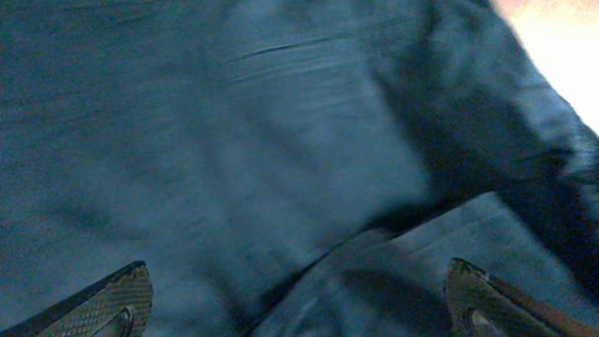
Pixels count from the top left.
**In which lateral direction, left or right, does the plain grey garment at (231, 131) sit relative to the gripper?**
Left.

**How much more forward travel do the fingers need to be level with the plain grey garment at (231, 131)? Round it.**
Approx. 6 inches.

